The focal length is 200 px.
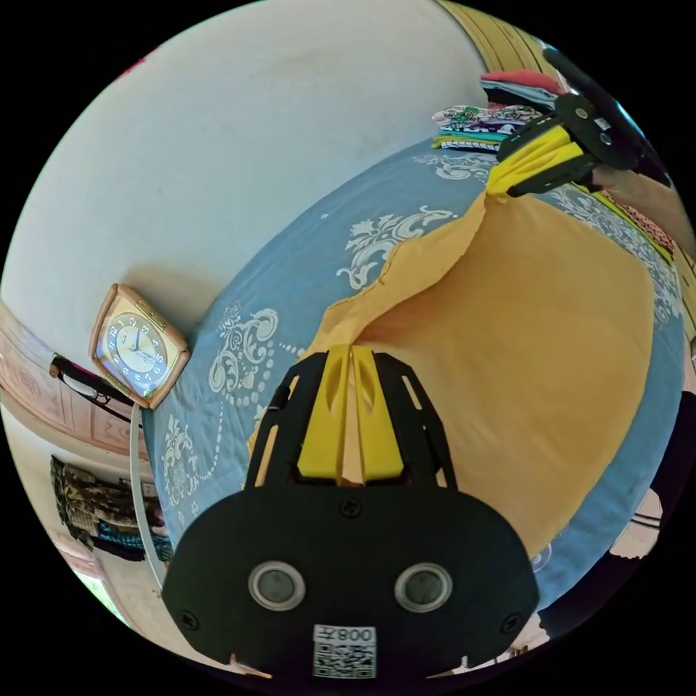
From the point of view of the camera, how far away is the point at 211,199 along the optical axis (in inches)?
15.72

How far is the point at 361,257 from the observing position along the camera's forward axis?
1.162ft

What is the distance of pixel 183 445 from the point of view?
39.8 cm

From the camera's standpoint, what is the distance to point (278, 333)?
374 millimetres

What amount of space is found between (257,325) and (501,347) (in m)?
0.440

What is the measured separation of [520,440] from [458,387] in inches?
3.63

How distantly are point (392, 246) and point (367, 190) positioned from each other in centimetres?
28.6

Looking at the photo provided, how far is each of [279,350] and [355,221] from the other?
33.4cm

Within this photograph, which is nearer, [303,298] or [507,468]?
[507,468]

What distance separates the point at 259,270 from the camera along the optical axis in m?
0.508

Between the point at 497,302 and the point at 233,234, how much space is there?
0.692 m

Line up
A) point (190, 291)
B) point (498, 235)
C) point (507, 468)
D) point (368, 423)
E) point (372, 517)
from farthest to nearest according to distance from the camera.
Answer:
1. point (190, 291)
2. point (498, 235)
3. point (507, 468)
4. point (368, 423)
5. point (372, 517)

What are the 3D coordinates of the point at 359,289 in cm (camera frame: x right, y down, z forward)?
(1.7, -10.4, 32.4)

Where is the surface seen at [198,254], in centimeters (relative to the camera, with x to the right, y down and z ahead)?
(-47.2, -30.4, 48.4)

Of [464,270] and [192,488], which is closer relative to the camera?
[464,270]

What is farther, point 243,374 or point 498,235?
point 243,374

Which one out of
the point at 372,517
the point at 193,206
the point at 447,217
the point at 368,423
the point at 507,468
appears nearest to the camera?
the point at 372,517

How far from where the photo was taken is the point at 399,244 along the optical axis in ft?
1.040

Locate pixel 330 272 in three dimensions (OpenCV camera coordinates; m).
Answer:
(-0.037, -0.153, 0.373)

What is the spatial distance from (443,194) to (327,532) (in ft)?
1.765

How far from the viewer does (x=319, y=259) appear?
1.332 feet

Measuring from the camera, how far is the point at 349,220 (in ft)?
1.385

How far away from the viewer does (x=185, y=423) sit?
0.419 meters
